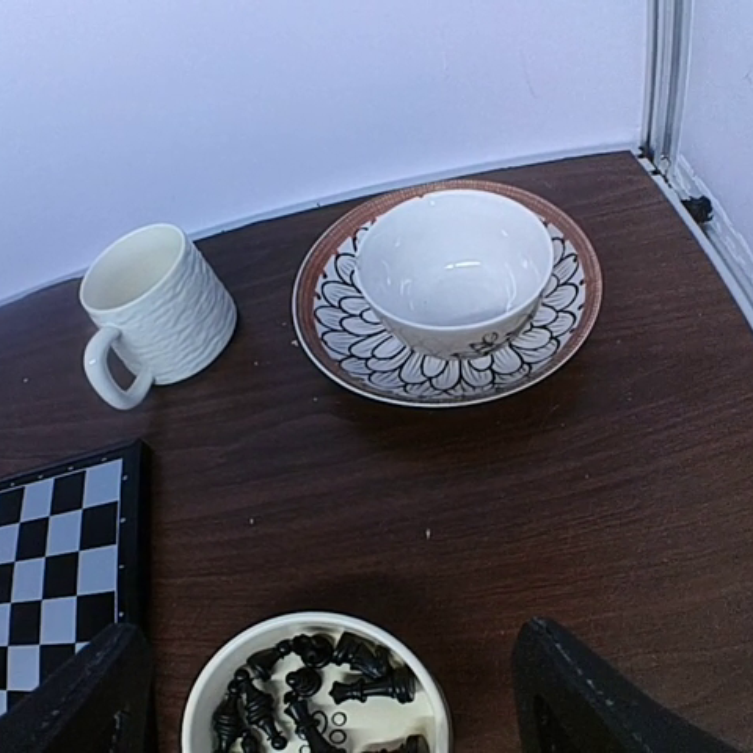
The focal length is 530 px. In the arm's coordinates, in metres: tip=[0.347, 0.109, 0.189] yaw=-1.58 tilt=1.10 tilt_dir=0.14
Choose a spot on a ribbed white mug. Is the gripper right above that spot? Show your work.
Ribbed white mug: at (156, 298)
Where the gripper would land: (425, 693)
Offset right in the image ≈ -0.148 m
Offset up in the image ≈ 0.239 m
Image right, in the arm's axes = (cos(yaw), sin(yaw)) = (cos(-1.58), sin(-1.58)) = (-0.009, -1.000)
Image up, in the arm's axes = (-sin(yaw), cos(yaw)) = (1.000, -0.009)
Move = offset right × image right + offset up × image up = -0.148 × (-0.009, -1.000) + 0.239 × (1.000, -0.009) = (0.240, 0.146) m
Target = tip + move = (0.347, 0.109) + (0.240, 0.146) = (0.587, 0.255) m
Distance to move = √(0.240² + 0.146²) = 0.281 m
Lined up (within 0.02 m)? 0.281 ≥ 0.02, so no
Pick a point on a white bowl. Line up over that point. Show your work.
White bowl: at (452, 273)
Where the gripper would land: (425, 693)
Offset right in the image ≈ 0.045 m
Offset up in the image ≈ 0.249 m
Image right, in the arm's axes = (cos(yaw), sin(yaw)) = (cos(-1.58), sin(-1.58)) = (-0.009, -1.000)
Image up, in the arm's axes = (-sin(yaw), cos(yaw)) = (1.000, -0.009)
Move = offset right × image right + offset up × image up = 0.045 × (-0.009, -1.000) + 0.249 × (1.000, -0.009) = (0.249, -0.047) m
Target = tip + move = (0.347, 0.109) + (0.249, -0.047) = (0.596, 0.062) m
Distance to move = √(0.249² + (-0.047)²) = 0.253 m
Lined up before the move (within 0.02 m)? 0.253 ≥ 0.02, so no
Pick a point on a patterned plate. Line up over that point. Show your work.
Patterned plate: at (341, 333)
Where the gripper would land: (425, 693)
Offset right in the image ≈ -0.037 m
Offset up in the image ≈ 0.232 m
Image right, in the arm's axes = (cos(yaw), sin(yaw)) = (cos(-1.58), sin(-1.58)) = (-0.009, -1.000)
Image up, in the arm's axes = (-sin(yaw), cos(yaw)) = (1.000, -0.009)
Move = offset right × image right + offset up × image up = -0.037 × (-0.009, -1.000) + 0.232 × (1.000, -0.009) = (0.232, 0.035) m
Target = tip + move = (0.347, 0.109) + (0.232, 0.035) = (0.579, 0.144) m
Distance to move = √(0.232² + 0.035²) = 0.235 m
Lined up before the move (within 0.02 m)? 0.235 ≥ 0.02, so no
